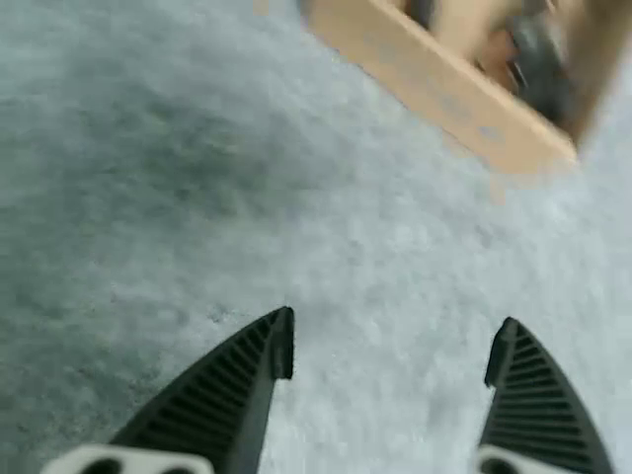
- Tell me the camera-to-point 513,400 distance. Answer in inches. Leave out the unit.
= 3.6
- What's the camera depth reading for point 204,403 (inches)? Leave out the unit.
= 3.5
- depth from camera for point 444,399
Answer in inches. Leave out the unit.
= 9.3
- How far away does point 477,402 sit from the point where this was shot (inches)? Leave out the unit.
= 9.4
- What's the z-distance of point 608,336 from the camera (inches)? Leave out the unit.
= 10.2
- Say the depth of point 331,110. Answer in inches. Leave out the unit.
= 9.8
